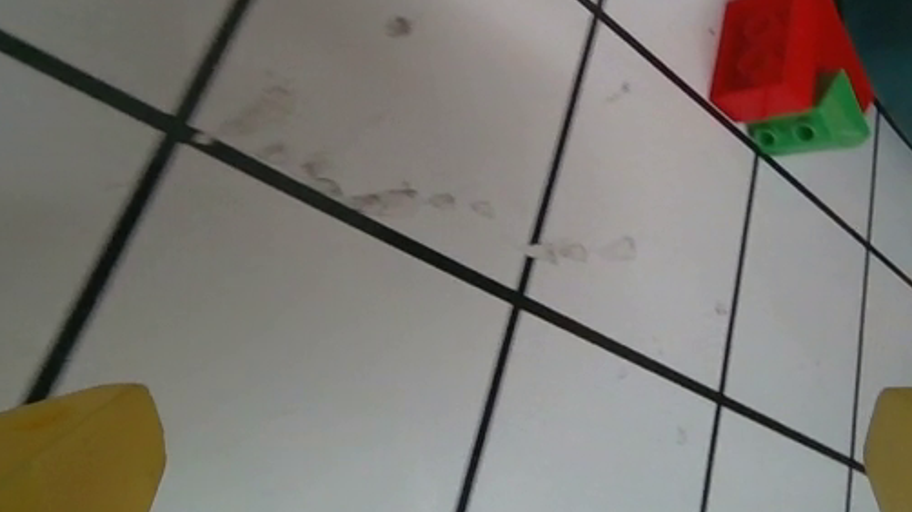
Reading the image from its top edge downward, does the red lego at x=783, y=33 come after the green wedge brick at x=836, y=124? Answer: no
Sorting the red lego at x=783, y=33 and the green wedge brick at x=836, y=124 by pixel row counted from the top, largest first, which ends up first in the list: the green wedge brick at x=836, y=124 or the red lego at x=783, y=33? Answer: the green wedge brick
